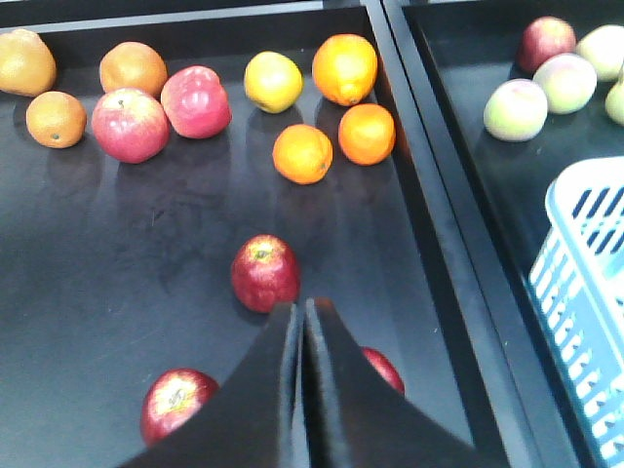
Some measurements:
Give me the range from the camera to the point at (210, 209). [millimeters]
616
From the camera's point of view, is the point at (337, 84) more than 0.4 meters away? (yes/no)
yes
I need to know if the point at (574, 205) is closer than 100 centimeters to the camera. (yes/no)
yes
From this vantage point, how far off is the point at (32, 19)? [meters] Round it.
0.84
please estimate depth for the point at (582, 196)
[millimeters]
452
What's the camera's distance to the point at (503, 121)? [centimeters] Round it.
63
